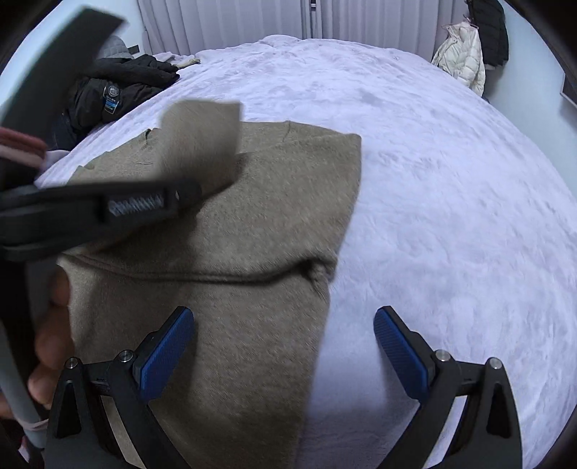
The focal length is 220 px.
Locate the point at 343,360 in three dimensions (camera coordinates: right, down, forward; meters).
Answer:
(0.032, 0.061, 0.104)

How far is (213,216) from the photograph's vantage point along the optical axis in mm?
161

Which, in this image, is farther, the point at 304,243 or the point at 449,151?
the point at 449,151

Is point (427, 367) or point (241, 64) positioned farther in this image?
point (241, 64)

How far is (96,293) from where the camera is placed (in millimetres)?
139

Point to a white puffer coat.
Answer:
[465, 54]

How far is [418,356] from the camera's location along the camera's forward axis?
65mm

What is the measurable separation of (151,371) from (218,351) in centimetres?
5.3

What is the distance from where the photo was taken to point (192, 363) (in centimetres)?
10.7

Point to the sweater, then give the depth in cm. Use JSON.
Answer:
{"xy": [274, 224], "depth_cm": 15.3}

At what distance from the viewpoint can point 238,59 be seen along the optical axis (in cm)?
58.0

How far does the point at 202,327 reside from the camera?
0.119m

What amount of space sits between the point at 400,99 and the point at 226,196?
1.021ft

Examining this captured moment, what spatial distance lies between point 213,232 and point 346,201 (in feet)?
0.324

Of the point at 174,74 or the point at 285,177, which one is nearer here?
the point at 285,177

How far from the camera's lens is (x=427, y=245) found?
0.439ft

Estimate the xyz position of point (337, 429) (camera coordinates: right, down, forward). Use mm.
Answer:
(28, 95, 83)

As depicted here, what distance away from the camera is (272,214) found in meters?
0.160

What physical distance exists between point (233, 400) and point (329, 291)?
0.081 metres
